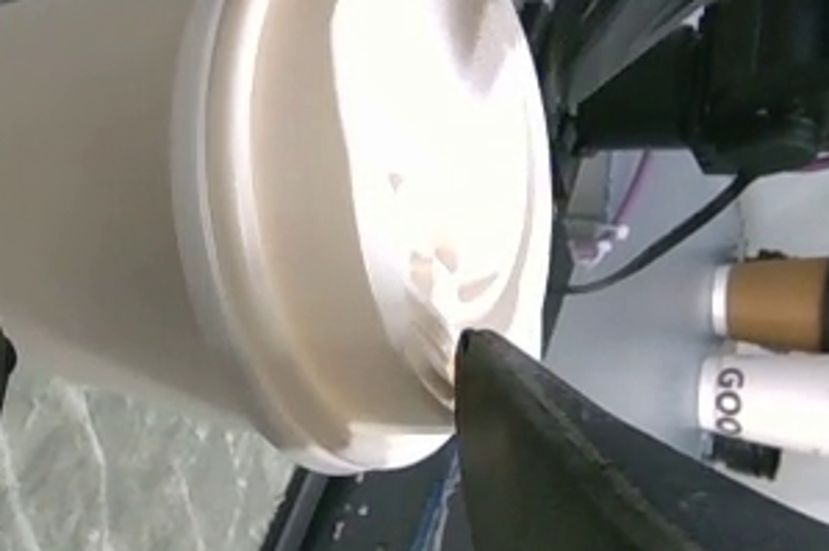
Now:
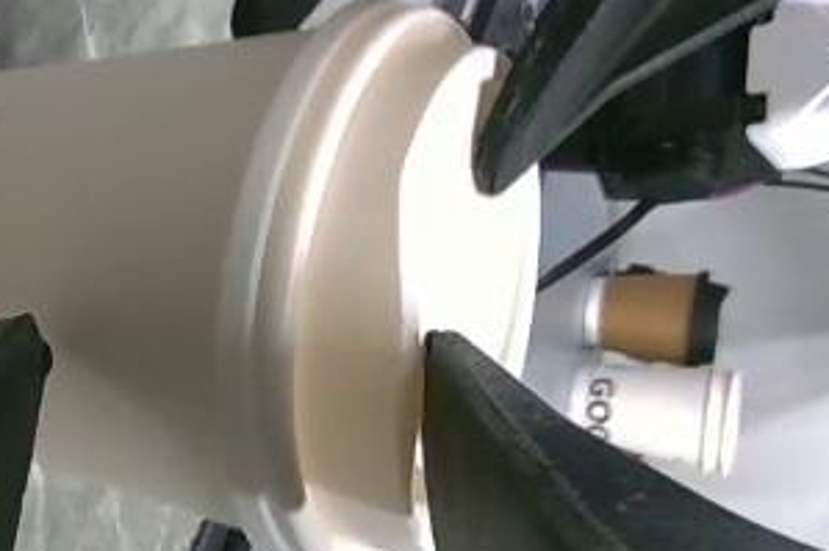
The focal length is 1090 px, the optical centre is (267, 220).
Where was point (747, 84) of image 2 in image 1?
out of view
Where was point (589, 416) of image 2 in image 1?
[719, 408]
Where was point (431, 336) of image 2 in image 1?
moved
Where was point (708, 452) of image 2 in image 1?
out of view
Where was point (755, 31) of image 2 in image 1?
out of view
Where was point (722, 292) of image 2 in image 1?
out of view
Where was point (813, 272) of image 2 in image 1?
out of view
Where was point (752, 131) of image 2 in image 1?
out of view
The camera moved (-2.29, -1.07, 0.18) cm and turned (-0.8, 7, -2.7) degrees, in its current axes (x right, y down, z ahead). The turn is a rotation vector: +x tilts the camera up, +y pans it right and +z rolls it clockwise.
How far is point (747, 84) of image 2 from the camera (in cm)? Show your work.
Same point in image 1: out of view, so can't triangulate
Depth by eye ~ 47.8 cm
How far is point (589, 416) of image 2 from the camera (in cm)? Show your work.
Same point in image 1: (719, 408)
Lens distortion: small
Corrected for the turn = (719, 408) rotated by (0.8, -7, 2.7) degrees = (561, 402)
Parallax in x = 561 - 589 = -28 px
Pixels from centre = 561 - 267 = 294 px
Depth = (focal length * move right - pixels from centre * move ahead) / parallax = (1090 * (-2.29) - 294 * 0.18) / (-28) = (-2496.1 - 52.92) / (-28) = -2549.02 / (-28) = 91.0 cm
